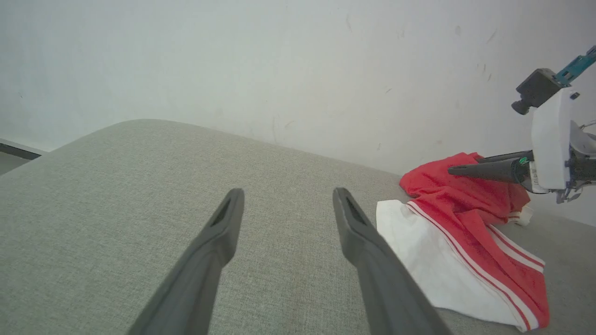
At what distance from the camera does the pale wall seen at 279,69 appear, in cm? Somewhere near 48.3 centimetres.
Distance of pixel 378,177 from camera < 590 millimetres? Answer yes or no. yes
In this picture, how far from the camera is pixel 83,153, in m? Roughly 0.324 metres.
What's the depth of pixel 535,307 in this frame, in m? Maybe 0.191 metres.
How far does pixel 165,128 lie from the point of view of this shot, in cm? 44.2 centimetres from the camera.
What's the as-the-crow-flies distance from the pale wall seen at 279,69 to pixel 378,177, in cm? They're about 29.8 centimetres apart.
